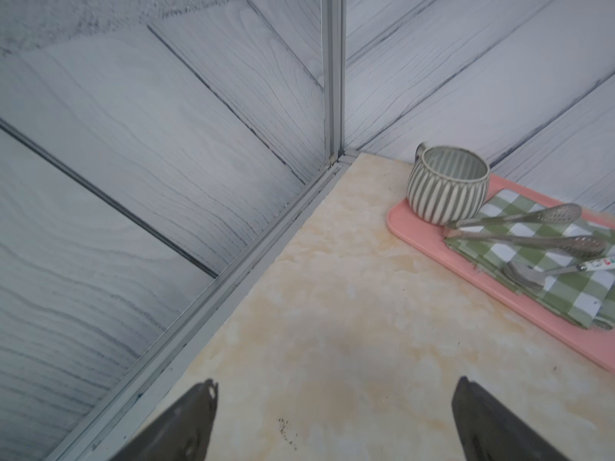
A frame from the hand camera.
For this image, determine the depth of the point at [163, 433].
Roughly 2.7 in
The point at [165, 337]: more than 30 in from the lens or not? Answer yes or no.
No
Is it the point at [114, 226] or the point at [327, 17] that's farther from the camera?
The point at [327, 17]
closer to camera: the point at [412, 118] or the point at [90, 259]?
The point at [90, 259]
